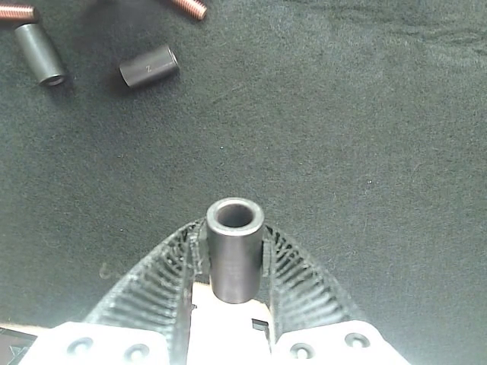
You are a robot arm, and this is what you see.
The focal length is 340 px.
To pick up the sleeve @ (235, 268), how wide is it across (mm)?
19 millimetres
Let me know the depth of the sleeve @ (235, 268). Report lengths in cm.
12.0 centimetres
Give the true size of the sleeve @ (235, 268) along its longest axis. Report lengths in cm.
4.1 centimetres
